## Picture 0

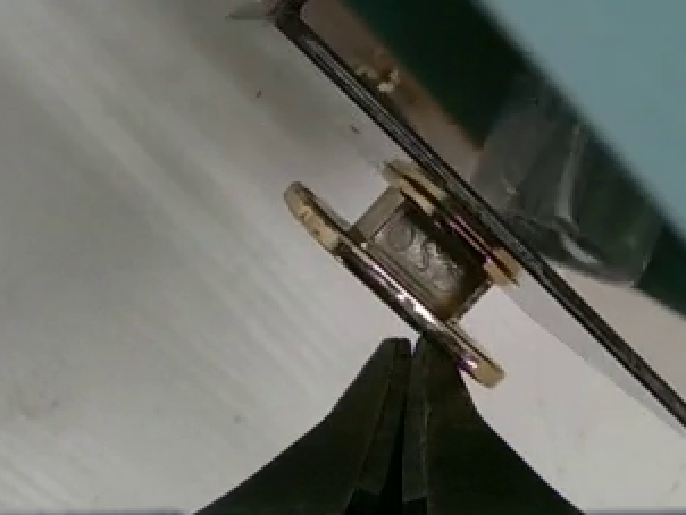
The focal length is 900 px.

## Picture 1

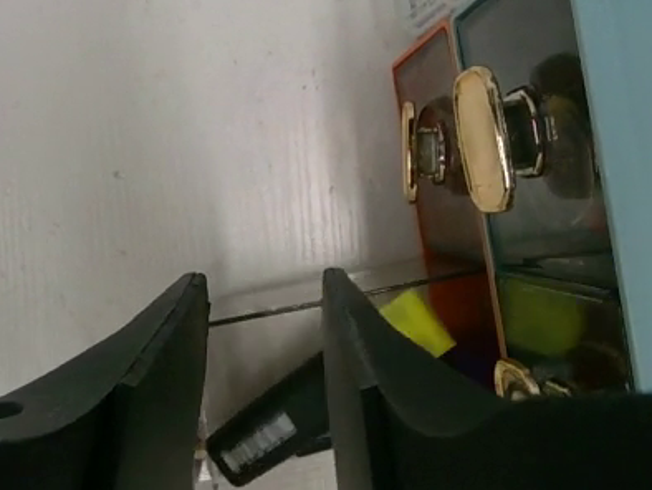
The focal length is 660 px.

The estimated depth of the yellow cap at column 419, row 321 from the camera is 236 mm.
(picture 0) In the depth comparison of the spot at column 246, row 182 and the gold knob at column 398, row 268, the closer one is the gold knob at column 398, row 268.
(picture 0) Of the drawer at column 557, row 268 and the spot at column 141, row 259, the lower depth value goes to the drawer at column 557, row 268.
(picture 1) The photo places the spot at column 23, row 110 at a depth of 261 mm.
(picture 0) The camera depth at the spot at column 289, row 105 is 234 mm.
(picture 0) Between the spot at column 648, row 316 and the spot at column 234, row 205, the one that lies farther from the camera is the spot at column 234, row 205.
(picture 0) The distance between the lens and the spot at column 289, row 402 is 253 mm.
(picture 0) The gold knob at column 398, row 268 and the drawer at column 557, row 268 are 24 mm apart.
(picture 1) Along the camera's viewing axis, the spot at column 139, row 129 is 270 mm out.
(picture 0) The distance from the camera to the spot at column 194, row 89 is 228 mm.
